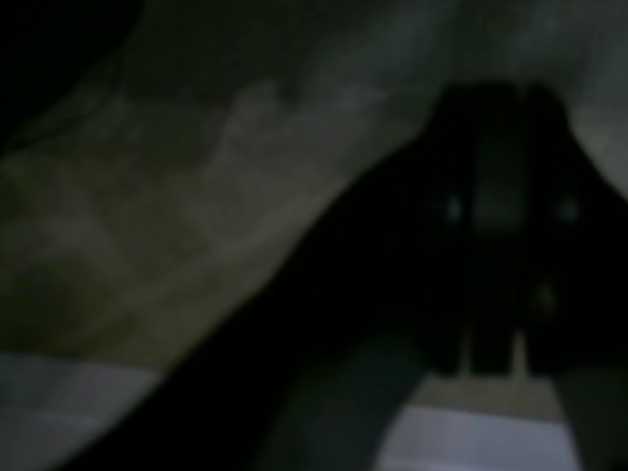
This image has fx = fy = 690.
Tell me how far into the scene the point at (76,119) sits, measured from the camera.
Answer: Somewhere near 89.2 centimeters.
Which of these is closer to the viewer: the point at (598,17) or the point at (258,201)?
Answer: The point at (598,17) is in front.
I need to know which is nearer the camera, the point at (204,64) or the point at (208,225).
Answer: The point at (204,64) sits closer.
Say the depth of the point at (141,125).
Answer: Roughly 86.6 centimeters.
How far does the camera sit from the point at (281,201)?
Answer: 88.9 centimeters or so.
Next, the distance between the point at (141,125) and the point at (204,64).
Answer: Straight line: 13.1 centimeters.
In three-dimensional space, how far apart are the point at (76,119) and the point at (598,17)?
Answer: Close to 61.3 centimeters.
